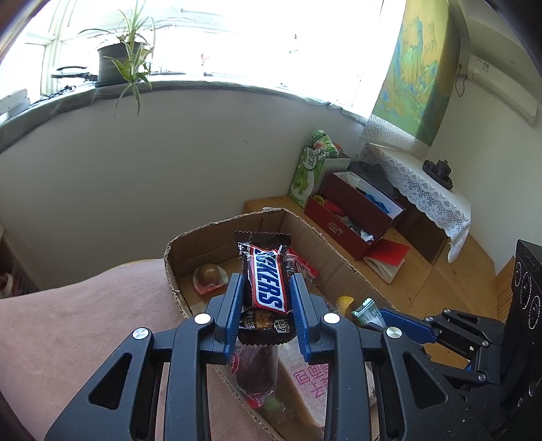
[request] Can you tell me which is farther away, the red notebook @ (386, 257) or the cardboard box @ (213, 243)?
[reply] red notebook
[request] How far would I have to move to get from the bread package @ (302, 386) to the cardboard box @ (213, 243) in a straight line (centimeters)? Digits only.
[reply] 17.8
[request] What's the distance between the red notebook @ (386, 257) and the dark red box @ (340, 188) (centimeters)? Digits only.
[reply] 31.4
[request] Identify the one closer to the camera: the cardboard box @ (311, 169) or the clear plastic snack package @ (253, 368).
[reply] clear plastic snack package
